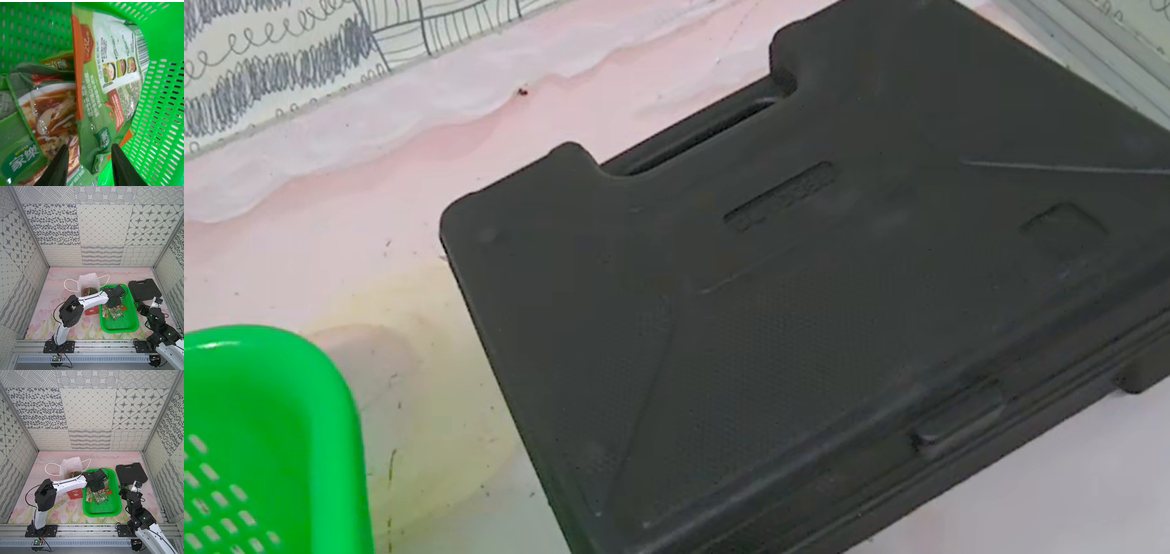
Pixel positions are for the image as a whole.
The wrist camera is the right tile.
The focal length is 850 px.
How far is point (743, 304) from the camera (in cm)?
27.6
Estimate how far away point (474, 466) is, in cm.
34.9
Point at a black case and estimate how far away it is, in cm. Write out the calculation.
Location: (840, 310)
Edge pixels: (527, 452), (1152, 122)
Apparent span = sqrt((1152 - 527)**2 + (452 - 122)**2) = 707 px
Physical span ~ 22.6 cm
Distance from the camera = focal length * physical span / apparent span = 850 * 22.6 / 707 = 27.2 cm
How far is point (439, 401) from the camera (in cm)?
37.7
